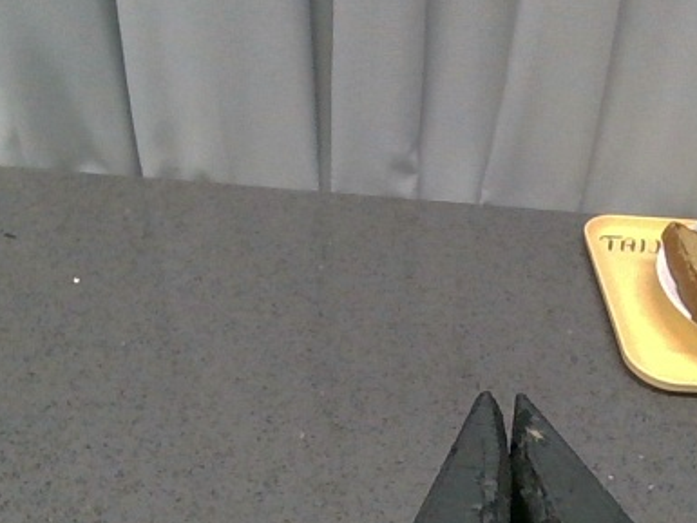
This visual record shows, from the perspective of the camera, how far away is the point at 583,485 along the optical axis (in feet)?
0.247

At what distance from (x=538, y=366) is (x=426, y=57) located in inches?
11.42

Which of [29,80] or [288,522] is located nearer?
[288,522]

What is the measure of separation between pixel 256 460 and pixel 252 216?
0.303m

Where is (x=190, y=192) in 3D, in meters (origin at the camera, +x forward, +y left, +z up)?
(0.718, 0.149, 0.066)

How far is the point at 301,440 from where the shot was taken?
0.436 m

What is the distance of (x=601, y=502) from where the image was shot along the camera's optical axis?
7.3cm

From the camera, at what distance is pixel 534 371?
1.607ft

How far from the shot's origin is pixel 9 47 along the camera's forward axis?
0.673 metres

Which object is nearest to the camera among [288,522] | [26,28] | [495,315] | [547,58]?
[288,522]

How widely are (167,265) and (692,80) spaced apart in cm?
47.0

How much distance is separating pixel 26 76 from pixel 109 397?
361mm

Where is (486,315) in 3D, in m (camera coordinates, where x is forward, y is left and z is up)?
(0.547, -0.106, -0.042)

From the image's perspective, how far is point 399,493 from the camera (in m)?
0.401

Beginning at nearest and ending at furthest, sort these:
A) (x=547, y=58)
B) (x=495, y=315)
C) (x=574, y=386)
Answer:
(x=574, y=386), (x=495, y=315), (x=547, y=58)

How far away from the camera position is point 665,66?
597 mm

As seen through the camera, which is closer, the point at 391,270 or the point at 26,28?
the point at 391,270

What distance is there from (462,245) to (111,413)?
32.5cm

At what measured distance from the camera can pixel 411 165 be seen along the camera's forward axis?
2.227 feet

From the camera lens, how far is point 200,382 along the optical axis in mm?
483

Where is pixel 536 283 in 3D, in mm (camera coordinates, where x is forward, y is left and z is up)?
(588, -157, -18)

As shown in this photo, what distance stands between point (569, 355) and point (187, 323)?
0.912 feet
